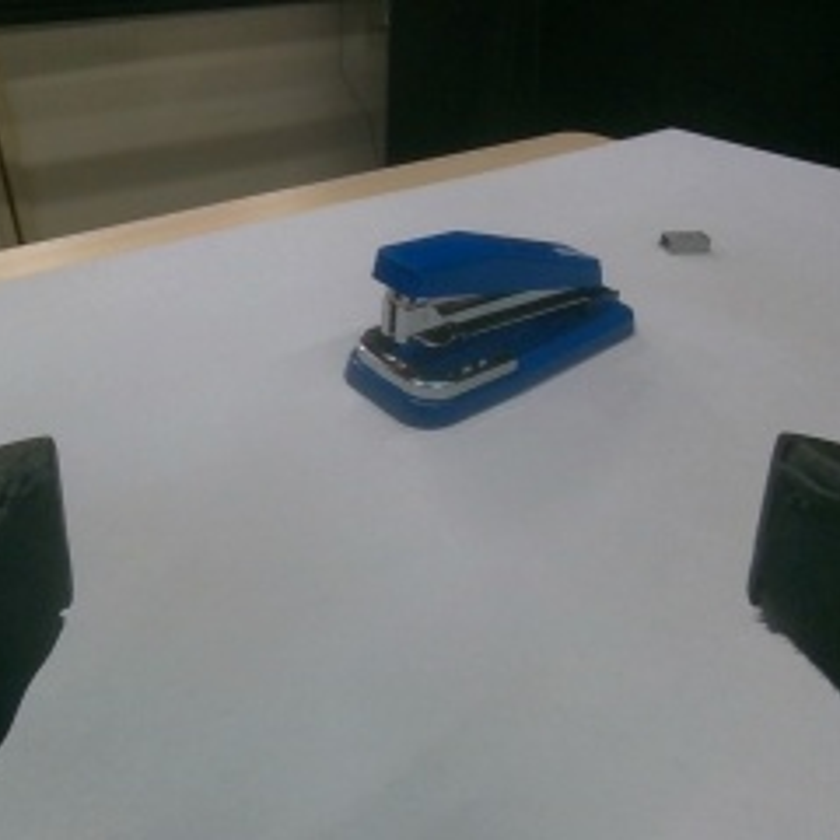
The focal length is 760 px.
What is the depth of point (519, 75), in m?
1.354
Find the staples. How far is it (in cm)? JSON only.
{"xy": [687, 243], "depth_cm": 42.2}
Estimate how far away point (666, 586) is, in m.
0.222
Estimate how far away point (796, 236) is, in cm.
44.4
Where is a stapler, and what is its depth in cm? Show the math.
Position in the image: (488, 320)
Opposite edges: (347, 370), (582, 253)
Apparent span = sqrt((582 - 347)**2 + (370 - 253)**2) = 263 px
True span ~ 11.4 cm
Depth = focal length * true span / apparent span = 760 * 11.4 / 263 = 32.9 cm
